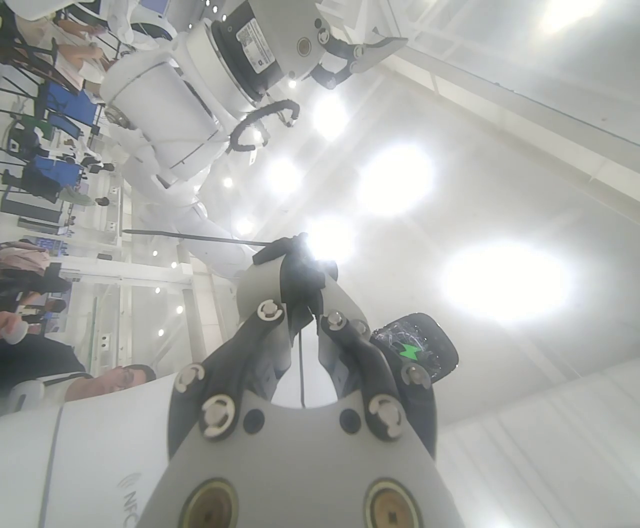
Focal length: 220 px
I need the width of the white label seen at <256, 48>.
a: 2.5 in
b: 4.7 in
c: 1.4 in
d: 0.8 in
d
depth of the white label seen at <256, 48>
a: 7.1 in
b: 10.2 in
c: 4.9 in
a
